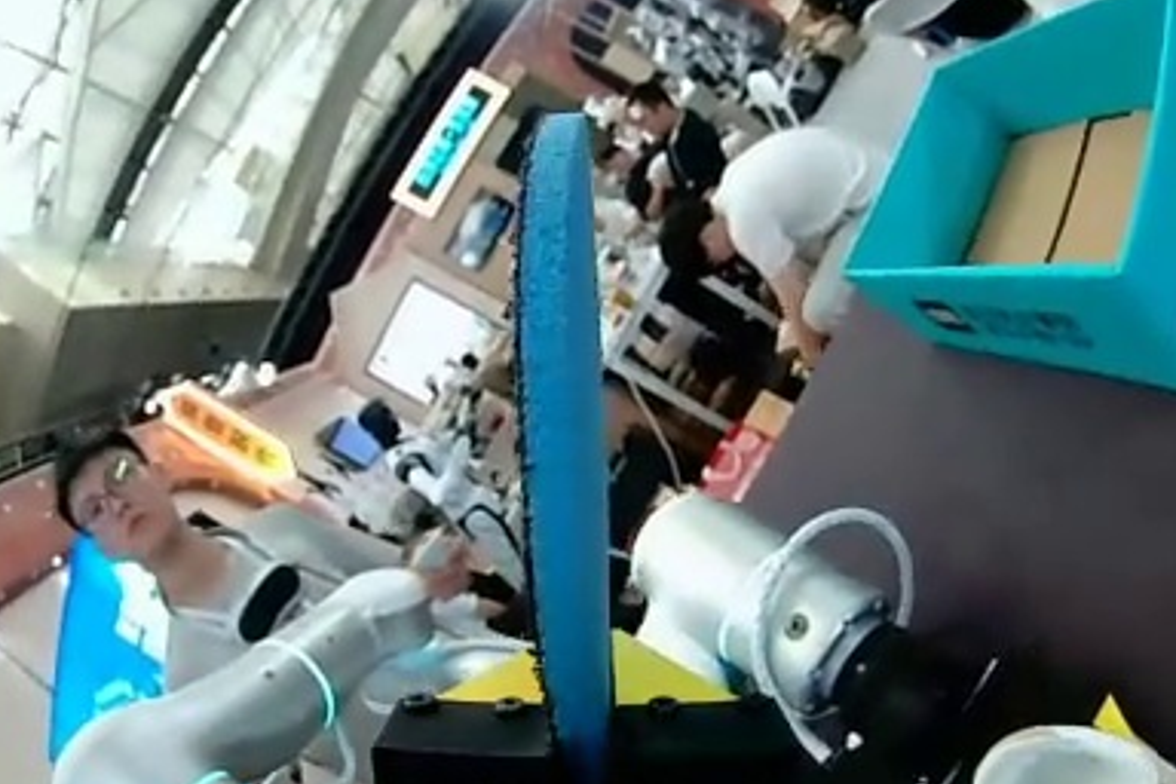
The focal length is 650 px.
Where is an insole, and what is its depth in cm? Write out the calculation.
Position in the image: (561, 561)
Edges: (529, 564), (608, 561)
Apparent span = sqrt((608 - 529)**2 + (564 - 561)**2) = 79 px
Physical span ~ 1.0 cm
Depth = focal length * physical span / apparent span = 650 * 1.0 / 79 = 8.2 cm
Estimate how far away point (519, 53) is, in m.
6.55
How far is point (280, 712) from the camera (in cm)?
43.2
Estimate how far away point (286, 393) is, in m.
6.71
